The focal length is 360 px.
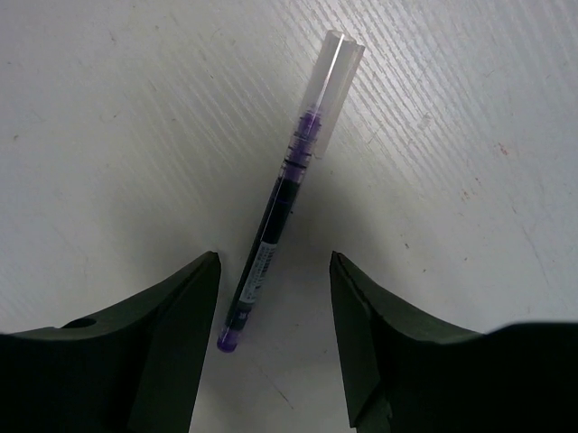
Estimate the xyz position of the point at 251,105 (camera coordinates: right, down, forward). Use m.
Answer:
(-0.015, -0.047, 0.141)

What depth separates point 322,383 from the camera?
0.567 feet

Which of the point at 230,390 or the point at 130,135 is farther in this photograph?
the point at 230,390

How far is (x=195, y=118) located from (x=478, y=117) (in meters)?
0.11

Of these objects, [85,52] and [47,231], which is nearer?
[85,52]

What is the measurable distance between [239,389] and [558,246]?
0.16 metres

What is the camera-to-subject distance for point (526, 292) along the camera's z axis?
0.15 meters

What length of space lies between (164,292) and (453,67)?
128 millimetres

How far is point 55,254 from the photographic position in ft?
0.55

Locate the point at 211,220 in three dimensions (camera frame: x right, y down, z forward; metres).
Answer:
(-0.034, -0.001, 0.155)

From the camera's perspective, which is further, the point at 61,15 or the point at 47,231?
the point at 47,231

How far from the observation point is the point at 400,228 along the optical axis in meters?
0.15

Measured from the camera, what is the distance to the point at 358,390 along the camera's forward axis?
0.09 metres

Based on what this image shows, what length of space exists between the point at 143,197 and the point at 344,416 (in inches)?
5.69

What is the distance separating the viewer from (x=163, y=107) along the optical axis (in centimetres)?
14.4

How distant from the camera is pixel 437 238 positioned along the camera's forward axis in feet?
0.49

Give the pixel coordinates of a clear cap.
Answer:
(331, 81)

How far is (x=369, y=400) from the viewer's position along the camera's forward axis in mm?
78
